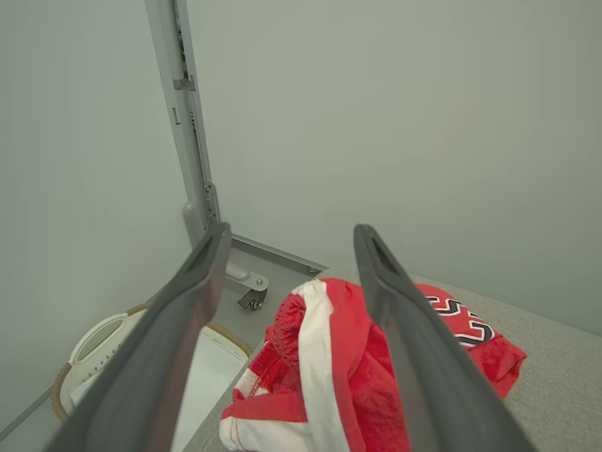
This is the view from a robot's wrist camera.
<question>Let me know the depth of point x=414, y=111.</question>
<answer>The depth of point x=414, y=111 is 513mm.</answer>
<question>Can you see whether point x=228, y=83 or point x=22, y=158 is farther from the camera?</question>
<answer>Ranking point x=228, y=83 and point x=22, y=158 by depth, the farther comes out as point x=228, y=83.</answer>
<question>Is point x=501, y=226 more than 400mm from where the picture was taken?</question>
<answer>Yes.</answer>
